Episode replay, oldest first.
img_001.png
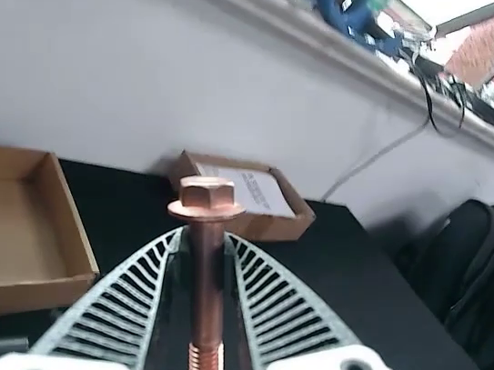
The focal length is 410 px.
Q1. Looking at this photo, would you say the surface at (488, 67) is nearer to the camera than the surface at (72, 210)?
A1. no

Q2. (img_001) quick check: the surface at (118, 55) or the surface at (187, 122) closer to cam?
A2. the surface at (118, 55)

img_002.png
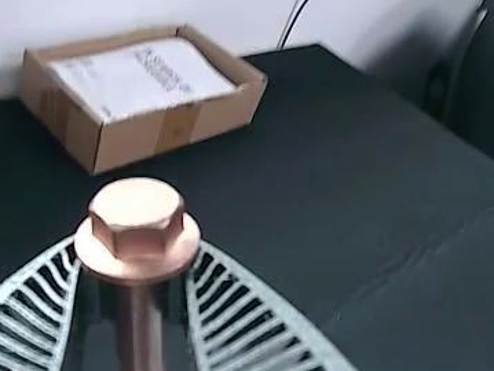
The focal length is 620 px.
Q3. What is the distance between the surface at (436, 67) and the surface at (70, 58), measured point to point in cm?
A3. 70.0 centimeters

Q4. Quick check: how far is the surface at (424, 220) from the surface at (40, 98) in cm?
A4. 35.1 centimeters

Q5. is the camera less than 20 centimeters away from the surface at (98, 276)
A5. yes

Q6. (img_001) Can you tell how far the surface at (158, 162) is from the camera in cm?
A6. 53.0 centimeters

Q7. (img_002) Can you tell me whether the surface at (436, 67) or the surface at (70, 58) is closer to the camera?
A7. the surface at (70, 58)

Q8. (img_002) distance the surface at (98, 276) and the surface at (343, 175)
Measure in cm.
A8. 50.4 centimeters

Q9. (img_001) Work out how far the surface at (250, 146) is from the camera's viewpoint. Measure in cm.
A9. 59.3 centimeters

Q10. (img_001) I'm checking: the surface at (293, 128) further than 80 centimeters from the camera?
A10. no

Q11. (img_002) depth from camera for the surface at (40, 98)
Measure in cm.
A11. 46.4 centimeters

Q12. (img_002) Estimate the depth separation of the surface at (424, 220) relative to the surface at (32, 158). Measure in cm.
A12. 11.9 centimeters

